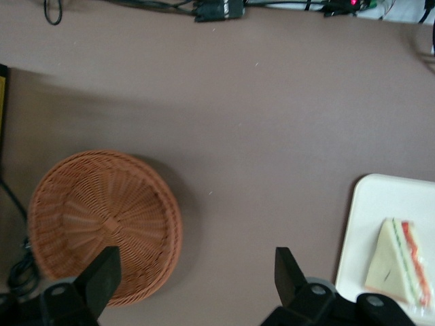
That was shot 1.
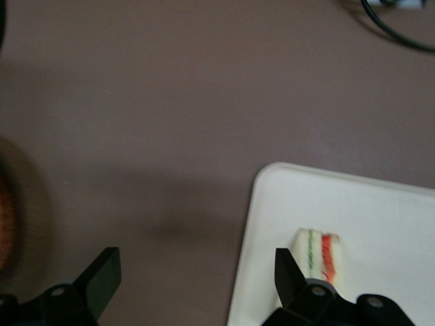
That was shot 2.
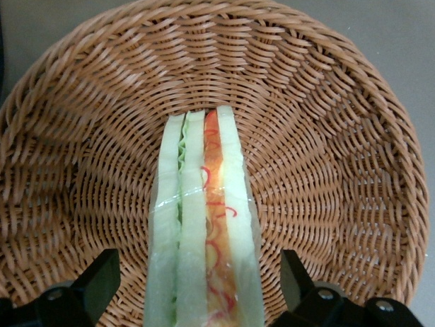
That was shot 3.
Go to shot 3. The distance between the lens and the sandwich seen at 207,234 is 0.130 m.
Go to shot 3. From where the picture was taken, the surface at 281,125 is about 0.214 m away.
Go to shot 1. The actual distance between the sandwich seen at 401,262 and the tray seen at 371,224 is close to 0.075 m.
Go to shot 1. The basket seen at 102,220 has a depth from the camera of 0.522 m.
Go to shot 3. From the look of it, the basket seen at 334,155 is 0.221 m from the camera.
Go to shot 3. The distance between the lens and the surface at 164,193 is 0.148 m.
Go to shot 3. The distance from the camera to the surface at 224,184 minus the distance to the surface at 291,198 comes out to -0.071 m.
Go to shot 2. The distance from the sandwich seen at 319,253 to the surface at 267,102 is 0.200 m.
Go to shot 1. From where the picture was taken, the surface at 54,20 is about 0.510 m away.
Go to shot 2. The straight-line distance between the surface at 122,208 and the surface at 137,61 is 0.206 m.
